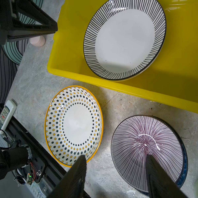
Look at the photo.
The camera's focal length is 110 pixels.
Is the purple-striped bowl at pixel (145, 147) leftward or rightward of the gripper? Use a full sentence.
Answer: In this image, the purple-striped bowl at pixel (145, 147) sits on the gripper's right.
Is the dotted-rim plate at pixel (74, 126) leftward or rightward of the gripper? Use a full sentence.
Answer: In this image, the dotted-rim plate at pixel (74, 126) sits on the gripper's left.
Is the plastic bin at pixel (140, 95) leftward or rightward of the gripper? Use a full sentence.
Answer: In this image, the plastic bin at pixel (140, 95) sits on the gripper's right.
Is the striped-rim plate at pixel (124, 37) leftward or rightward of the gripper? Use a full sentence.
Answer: In this image, the striped-rim plate at pixel (124, 37) sits on the gripper's right.
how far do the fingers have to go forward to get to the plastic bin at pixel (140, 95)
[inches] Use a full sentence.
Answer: Along where the gripper points, the separation between its tips and the plastic bin at pixel (140, 95) is 4.0 in.
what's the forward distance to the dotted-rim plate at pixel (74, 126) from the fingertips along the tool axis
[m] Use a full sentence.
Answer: Ignoring sideways offset, the dotted-rim plate at pixel (74, 126) is ahead of the fingertips along the approach axis by 0.202 m.
